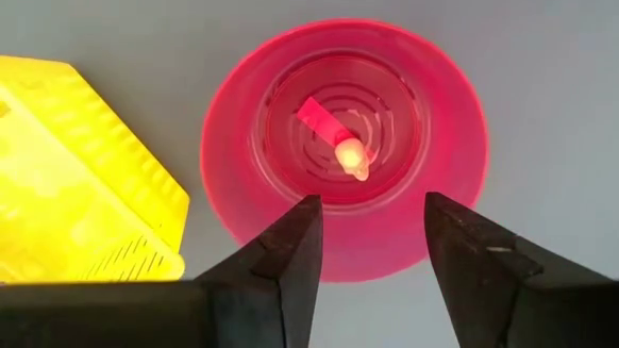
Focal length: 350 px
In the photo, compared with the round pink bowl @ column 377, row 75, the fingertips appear lower.
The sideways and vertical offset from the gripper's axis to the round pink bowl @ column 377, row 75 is 0.8 centimetres right and 3.3 centimetres up.
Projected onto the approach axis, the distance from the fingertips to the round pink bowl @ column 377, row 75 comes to 7.7 centimetres.
